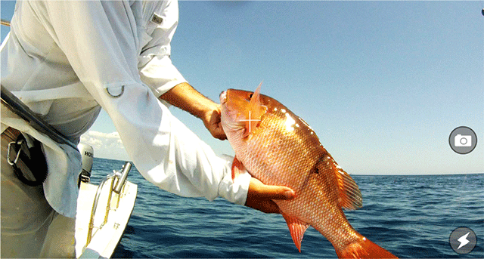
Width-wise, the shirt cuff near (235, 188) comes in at 8.9 centimeters.
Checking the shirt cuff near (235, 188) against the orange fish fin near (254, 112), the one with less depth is the shirt cuff.
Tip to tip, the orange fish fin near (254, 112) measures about 16.3 centimeters.
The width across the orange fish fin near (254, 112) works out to 4.4 centimeters.
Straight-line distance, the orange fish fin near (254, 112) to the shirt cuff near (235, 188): 28.4 centimeters.
